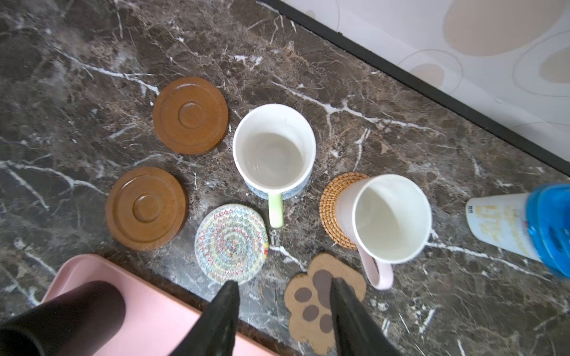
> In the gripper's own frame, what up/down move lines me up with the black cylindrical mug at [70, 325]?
The gripper's vertical error to the black cylindrical mug at [70, 325], expressed in its own frame, is 5.3 inches down.
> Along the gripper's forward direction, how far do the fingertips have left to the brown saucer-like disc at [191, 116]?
9.5 inches from the fingertips.
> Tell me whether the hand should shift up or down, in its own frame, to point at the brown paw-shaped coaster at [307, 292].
You'd move down.
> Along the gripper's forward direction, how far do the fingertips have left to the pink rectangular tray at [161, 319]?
4.0 inches from the fingertips.
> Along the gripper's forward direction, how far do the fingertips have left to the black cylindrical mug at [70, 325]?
2.2 inches from the fingertips.
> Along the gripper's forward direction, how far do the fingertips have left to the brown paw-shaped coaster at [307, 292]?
4.9 inches from the fingertips.
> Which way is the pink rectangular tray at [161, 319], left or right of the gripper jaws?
Left.
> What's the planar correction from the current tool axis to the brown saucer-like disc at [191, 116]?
Move the gripper 5.6 inches to the left and 1.2 inches up.
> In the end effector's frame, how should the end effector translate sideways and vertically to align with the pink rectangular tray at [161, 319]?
Aligning the claw with the pink rectangular tray at [161, 319] in the gripper's own frame takes 6.8 inches to the left and 7.9 inches down.
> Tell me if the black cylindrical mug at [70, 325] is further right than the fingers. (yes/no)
no
